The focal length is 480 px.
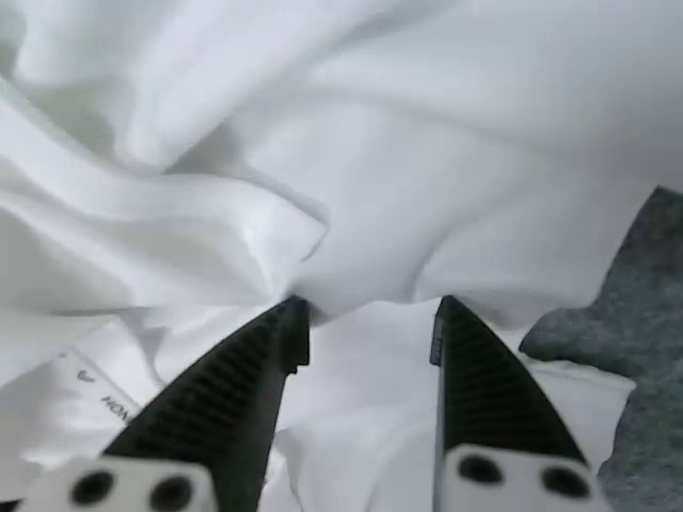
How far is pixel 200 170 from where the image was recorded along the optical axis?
0.362 feet

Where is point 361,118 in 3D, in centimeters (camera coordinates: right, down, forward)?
(0.5, -2.7, 10.0)

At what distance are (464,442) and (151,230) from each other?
84 mm

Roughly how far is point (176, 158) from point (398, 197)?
5.0 centimetres

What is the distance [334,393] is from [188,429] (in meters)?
0.065

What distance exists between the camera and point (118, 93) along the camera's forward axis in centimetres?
10.1

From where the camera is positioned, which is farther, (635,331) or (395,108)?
(635,331)

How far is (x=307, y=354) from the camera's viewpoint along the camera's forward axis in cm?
12.7

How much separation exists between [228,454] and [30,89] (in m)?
0.084

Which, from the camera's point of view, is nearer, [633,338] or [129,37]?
[129,37]

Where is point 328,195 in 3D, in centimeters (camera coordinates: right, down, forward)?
(-0.2, -1.2, 11.0)

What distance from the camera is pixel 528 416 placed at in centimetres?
8.7

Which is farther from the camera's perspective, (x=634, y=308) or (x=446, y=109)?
(x=634, y=308)

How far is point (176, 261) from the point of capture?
0.394ft

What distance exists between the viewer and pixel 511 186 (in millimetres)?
106

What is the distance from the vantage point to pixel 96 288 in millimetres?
124

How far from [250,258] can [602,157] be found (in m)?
0.082

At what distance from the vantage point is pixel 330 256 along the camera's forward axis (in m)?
0.118

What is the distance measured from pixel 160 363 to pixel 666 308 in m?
0.135

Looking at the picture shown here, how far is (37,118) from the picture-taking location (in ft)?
0.335

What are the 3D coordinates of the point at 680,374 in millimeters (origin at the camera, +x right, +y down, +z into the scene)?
(96, 35, 136)
